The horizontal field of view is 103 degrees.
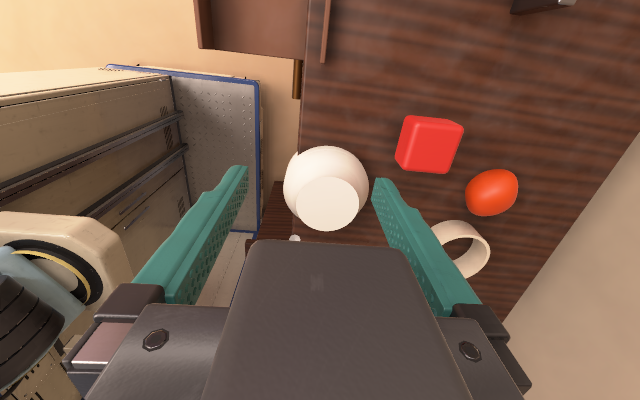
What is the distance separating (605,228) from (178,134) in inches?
56.55

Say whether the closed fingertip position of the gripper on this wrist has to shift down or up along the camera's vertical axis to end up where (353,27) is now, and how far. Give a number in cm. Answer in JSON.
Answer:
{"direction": "up", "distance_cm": 22.4}

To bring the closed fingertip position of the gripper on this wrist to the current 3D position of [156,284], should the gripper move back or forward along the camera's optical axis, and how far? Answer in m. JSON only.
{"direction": "back", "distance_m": 0.095}

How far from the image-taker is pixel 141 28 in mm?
1070

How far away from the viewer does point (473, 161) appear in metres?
0.45

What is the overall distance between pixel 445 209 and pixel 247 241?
0.67 metres

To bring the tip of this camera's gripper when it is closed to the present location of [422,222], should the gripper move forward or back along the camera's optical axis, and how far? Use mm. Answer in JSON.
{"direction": "back", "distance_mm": 45}

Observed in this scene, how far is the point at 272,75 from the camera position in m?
1.17

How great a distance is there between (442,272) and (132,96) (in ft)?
3.26

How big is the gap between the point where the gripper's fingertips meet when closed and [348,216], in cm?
25.7

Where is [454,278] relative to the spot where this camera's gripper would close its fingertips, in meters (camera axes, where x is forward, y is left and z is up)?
(-0.077, -0.053, -0.039)

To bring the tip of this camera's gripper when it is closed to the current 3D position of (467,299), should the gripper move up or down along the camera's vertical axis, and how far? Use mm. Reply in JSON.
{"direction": "down", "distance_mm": 43}

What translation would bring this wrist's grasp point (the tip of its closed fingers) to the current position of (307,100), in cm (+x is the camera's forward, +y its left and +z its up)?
(22.6, 1.4, 14.2)

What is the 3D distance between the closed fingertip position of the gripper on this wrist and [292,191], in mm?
259

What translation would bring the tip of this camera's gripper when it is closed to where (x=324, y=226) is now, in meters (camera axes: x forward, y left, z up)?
(0.258, -0.013, -0.055)

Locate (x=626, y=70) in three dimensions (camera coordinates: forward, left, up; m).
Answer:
(0.383, -0.457, 0.193)

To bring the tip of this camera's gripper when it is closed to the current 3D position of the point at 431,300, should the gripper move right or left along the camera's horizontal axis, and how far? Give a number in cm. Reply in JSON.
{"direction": "right", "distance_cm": 4.3}

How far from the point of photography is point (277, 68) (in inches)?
45.43

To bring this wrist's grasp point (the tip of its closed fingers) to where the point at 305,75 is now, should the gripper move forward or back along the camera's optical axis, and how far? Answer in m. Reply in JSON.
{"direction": "forward", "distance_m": 0.209}

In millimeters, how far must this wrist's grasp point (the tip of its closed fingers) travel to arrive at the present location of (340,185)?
224
